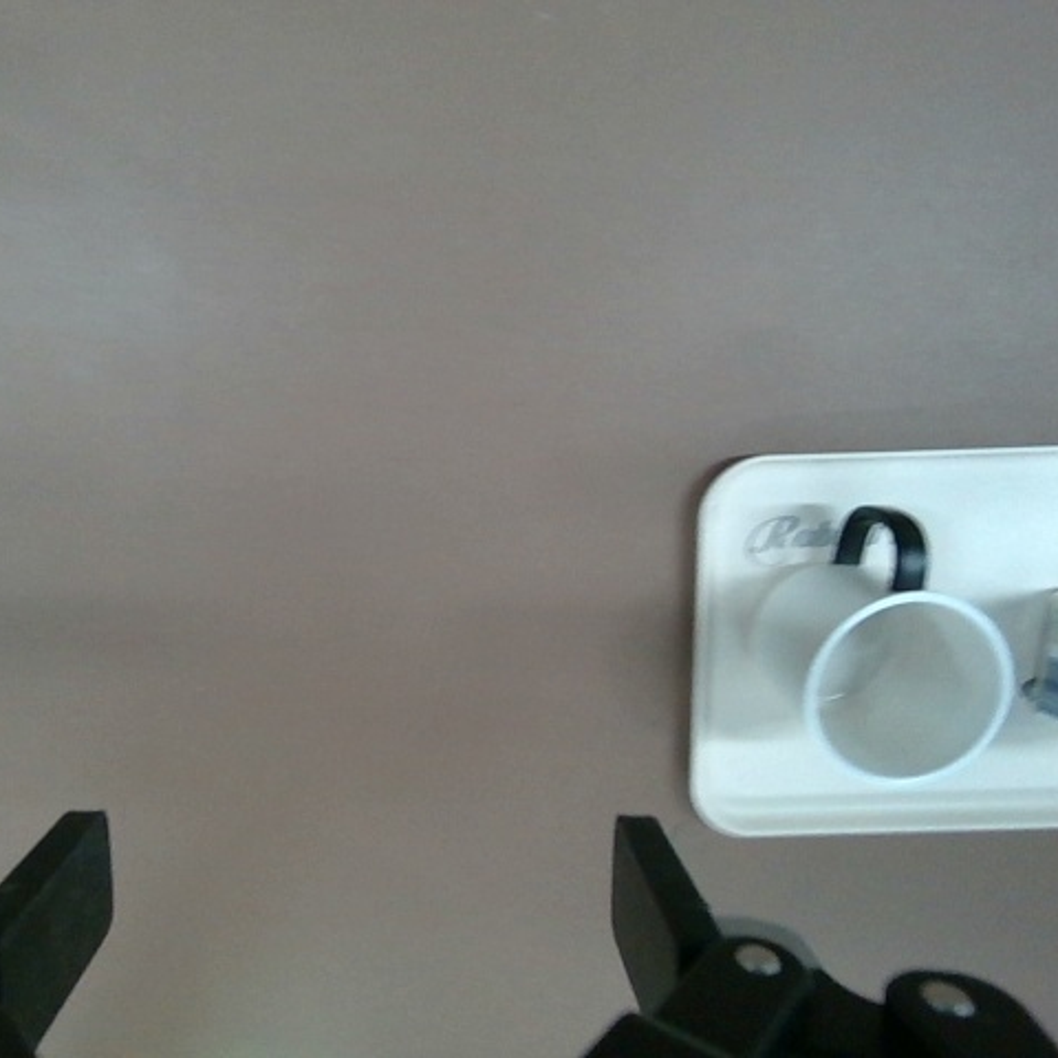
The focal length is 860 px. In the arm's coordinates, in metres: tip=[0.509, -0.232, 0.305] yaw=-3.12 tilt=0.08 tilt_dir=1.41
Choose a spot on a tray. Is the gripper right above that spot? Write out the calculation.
Tray: pixel (726, 664)
Where the gripper would land: (404, 555)
Error right in the image ≈ 0.179 m
Error up in the image ≈ -0.065 m
Image right, in the arm's axes = (cos(yaw), sin(yaw)) = (cos(-3.12), sin(-3.12)) = (-1.000, -0.022)
Image up, in the arm's axes = (-sin(yaw), cos(yaw)) = (0.022, -1.000)
Move = error right × image right + error up × image up = 0.179 × (-1.000, -0.022) + (-0.065) × (0.022, -1.000) = (-0.180, 0.061) m
New position = tip + move = (0.509, -0.232) + (-0.180, 0.061) = (0.329, -0.171) m
Length of the move = √((-0.180)² + 0.061²) = 0.190 m
Lined up (within 0.02 m)? 0.190 ≥ 0.02, so no
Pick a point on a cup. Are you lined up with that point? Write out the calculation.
Cup: pixel (904, 686)
Where the gripper would land: (404, 555)
Error right in the image ≈ 0.267 m
Error up in the image ≈ -0.071 m
Image right, in the arm's axes = (cos(yaw), sin(yaw)) = (cos(-3.12), sin(-3.12)) = (-1.000, -0.022)
Image up, in the arm's axes = (-sin(yaw), cos(yaw)) = (0.022, -1.000)
Move = error right × image right + error up × image up = 0.267 × (-1.000, -0.022) + (-0.071) × (0.022, -1.000) = (-0.269, 0.065) m
New position = tip + move = (0.509, -0.232) + (-0.269, 0.065) = (0.240, -0.167) m
Length of the move = √((-0.269)² + 0.065²) = 0.277 m
Lined up (within 0.02 m)? 0.277 ≥ 0.02, so no
